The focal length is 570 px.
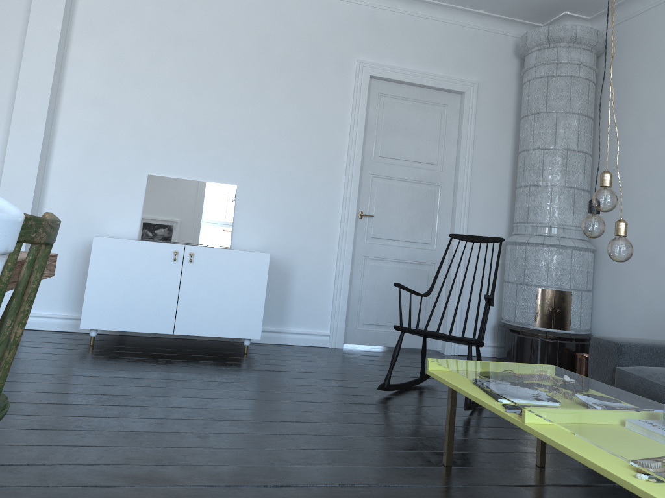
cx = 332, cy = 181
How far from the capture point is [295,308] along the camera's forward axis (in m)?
4.70

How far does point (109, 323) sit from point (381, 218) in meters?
2.34

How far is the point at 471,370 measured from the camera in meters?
7.56

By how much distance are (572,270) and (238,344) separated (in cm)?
272

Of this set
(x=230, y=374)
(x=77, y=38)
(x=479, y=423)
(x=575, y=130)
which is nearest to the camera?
(x=479, y=423)

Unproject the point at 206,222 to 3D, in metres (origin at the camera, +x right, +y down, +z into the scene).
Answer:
(-1.00, 0.33, 4.54)

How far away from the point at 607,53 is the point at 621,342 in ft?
9.80

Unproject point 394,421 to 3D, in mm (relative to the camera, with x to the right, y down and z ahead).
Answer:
(304, 1183, 2805)

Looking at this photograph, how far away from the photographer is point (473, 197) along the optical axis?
204 inches

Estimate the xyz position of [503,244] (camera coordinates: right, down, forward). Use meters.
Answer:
(1.56, 0.58, 5.23)

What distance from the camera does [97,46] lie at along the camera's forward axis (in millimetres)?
4486

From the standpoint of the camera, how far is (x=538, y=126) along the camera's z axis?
487 cm

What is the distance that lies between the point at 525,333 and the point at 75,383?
3.32 metres

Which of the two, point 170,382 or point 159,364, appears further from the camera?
point 159,364

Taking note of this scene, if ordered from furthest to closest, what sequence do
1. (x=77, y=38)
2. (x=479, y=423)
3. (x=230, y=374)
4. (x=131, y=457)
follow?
(x=77, y=38), (x=230, y=374), (x=479, y=423), (x=131, y=457)

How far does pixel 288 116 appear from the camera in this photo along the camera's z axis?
4.83 metres

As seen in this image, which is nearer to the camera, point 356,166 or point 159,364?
point 159,364

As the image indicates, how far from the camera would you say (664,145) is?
429 cm

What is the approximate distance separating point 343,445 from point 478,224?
124 inches

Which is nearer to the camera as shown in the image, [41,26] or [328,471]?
[328,471]

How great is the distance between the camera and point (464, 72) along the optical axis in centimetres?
529

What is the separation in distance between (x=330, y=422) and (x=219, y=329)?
152 centimetres

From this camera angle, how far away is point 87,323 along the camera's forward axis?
378 cm
